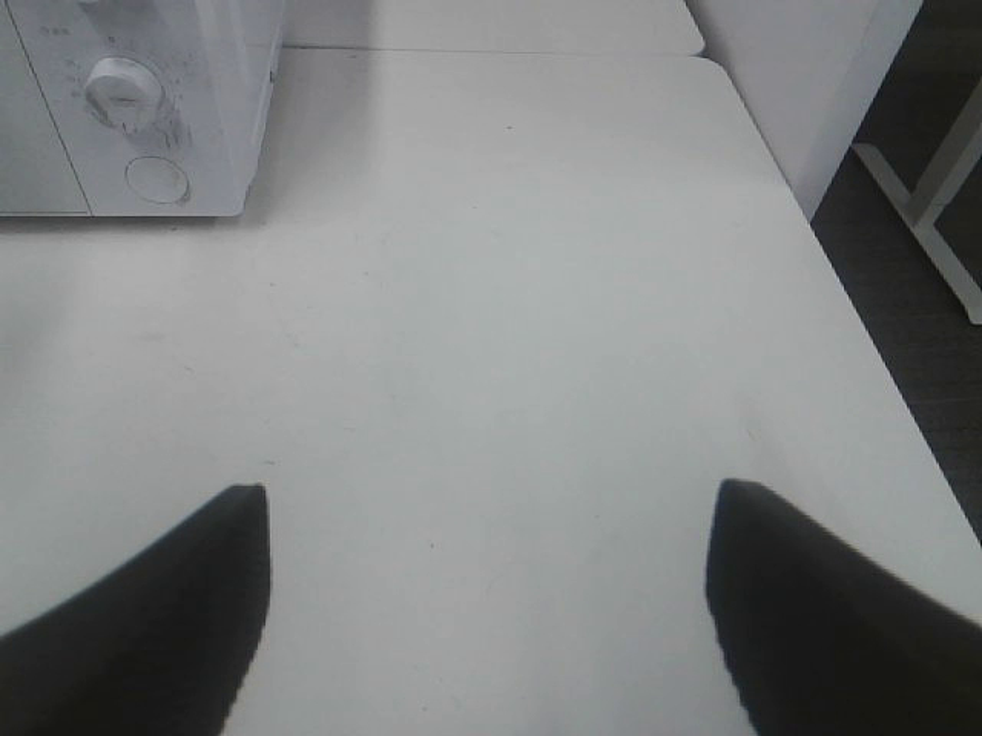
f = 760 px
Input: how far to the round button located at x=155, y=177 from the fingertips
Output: 42.7cm
